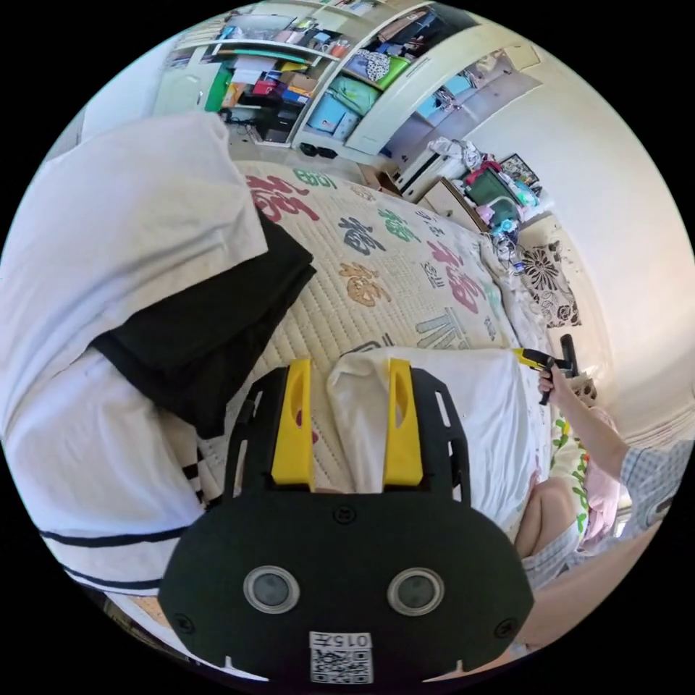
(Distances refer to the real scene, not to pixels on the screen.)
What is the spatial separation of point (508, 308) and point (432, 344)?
26.80 inches

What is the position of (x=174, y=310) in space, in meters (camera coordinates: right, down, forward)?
(-0.117, -0.030, 0.103)

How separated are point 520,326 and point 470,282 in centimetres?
39.9

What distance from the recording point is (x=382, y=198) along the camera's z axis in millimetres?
461

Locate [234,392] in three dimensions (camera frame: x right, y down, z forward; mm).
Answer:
(-90, 30, 143)

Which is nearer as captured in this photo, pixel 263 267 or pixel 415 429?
pixel 415 429

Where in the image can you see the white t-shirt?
(463, 413)

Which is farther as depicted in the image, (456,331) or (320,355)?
(456,331)

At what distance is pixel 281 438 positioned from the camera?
73mm

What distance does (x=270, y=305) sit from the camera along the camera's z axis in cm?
15.9

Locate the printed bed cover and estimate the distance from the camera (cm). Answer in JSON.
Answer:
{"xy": [376, 246], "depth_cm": 32.7}

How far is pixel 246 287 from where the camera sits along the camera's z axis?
0.462 ft

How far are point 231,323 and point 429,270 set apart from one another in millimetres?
410

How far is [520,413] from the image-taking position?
0.431 meters

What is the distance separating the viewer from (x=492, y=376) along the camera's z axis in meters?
0.397

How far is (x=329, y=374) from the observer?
0.206 meters

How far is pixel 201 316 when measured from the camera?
0.113m

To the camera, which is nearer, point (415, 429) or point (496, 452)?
point (415, 429)

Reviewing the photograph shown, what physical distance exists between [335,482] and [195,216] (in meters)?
0.242
